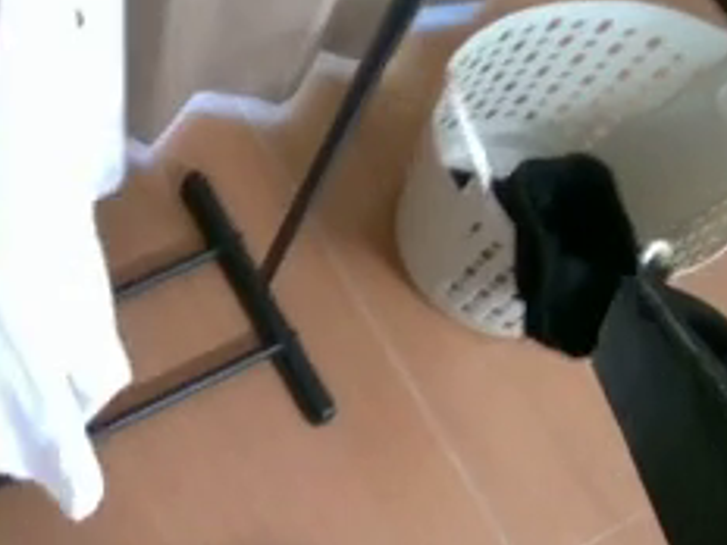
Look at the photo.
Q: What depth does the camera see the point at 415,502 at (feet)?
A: roughly 5 feet
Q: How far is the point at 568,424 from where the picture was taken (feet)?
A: roughly 5 feet
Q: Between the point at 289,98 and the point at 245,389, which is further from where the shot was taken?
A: the point at 289,98
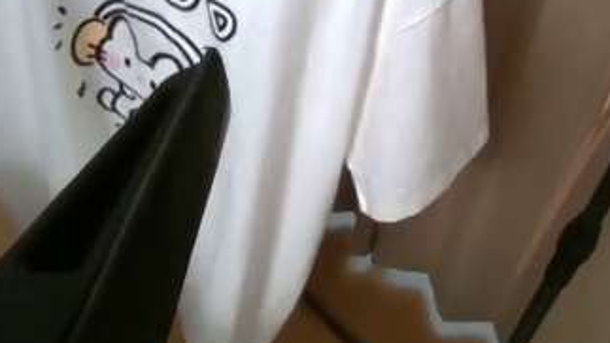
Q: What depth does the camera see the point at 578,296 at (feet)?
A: roughly 3 feet
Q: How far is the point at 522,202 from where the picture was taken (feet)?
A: roughly 4 feet
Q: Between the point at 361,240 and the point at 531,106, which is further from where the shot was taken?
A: the point at 361,240
